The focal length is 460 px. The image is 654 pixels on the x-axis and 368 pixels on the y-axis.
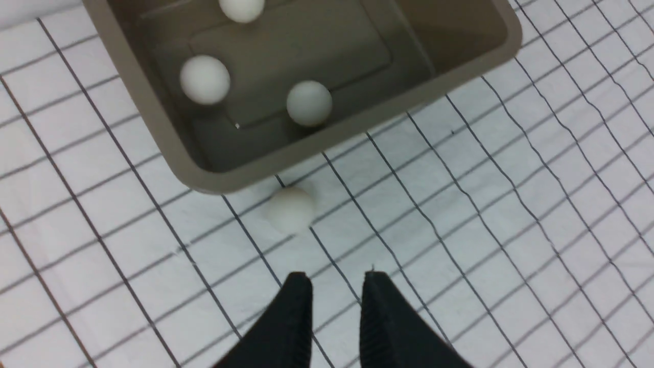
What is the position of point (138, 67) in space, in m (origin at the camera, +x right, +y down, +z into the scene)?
(-0.122, -0.078, 0.296)

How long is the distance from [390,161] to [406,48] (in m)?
0.122

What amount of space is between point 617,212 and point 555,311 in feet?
0.417

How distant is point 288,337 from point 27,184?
1.153 ft

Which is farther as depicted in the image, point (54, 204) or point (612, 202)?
point (612, 202)

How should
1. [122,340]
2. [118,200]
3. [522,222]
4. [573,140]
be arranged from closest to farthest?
[122,340]
[118,200]
[522,222]
[573,140]

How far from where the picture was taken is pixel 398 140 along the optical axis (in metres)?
0.434

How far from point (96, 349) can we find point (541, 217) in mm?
401

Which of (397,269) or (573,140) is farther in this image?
(573,140)

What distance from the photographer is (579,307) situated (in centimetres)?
43.6

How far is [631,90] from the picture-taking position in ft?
1.686

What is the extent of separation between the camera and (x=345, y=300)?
1.271 feet

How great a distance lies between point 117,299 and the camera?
34.9cm

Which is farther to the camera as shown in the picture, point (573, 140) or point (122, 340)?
point (573, 140)

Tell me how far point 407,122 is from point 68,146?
0.958 ft

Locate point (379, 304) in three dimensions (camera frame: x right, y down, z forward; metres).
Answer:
(0.010, 0.024, 0.096)

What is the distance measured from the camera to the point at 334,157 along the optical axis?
41.6cm

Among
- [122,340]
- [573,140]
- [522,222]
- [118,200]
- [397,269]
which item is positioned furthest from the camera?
[573,140]

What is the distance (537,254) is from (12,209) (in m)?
0.446

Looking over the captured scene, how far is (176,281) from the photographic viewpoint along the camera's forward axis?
36.1cm

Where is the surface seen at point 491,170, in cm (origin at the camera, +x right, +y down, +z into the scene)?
(15.7, -1.9, 44.9)

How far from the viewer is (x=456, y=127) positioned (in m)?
0.452

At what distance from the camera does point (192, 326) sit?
35.6cm
